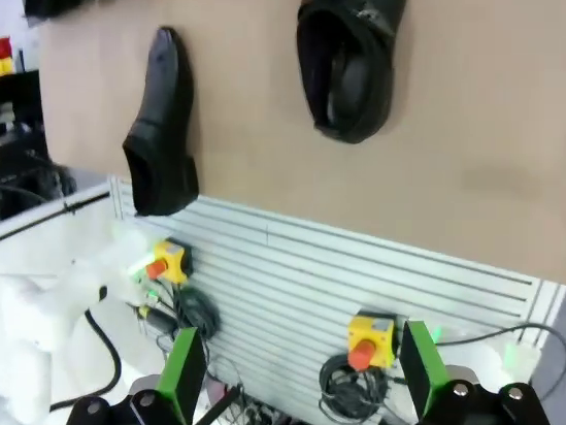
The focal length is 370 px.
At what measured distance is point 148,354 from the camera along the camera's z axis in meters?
1.184

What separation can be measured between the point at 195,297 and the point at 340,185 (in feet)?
1.886

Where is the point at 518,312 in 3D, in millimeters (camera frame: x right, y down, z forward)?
(367, 153, 492)

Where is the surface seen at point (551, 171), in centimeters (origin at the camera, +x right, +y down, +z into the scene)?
(26.7, -4.4, 30.7)

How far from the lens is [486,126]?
1.084ft

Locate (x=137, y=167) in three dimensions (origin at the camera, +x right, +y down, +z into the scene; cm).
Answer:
(-20.6, -6.5, 50.4)

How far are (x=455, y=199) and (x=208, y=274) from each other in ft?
2.028

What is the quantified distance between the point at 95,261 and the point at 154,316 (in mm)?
266

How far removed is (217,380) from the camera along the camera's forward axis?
989 mm

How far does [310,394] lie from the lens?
806 millimetres

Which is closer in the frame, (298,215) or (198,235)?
(298,215)

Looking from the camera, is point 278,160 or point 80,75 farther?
point 80,75

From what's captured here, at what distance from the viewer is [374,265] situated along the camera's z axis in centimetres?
61.1

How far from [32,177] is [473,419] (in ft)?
11.862

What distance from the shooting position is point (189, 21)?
0.475 m

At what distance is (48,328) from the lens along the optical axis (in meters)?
0.645

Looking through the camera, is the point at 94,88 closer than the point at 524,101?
No

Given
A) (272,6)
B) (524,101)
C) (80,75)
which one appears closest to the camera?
(524,101)

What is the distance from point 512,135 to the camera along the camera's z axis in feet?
1.046

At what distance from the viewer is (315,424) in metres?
0.832

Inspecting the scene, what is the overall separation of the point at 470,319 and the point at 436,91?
386mm

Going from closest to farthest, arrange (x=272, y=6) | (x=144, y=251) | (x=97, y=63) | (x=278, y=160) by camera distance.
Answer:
1. (x=272, y=6)
2. (x=278, y=160)
3. (x=97, y=63)
4. (x=144, y=251)

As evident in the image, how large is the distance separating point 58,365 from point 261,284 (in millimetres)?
850
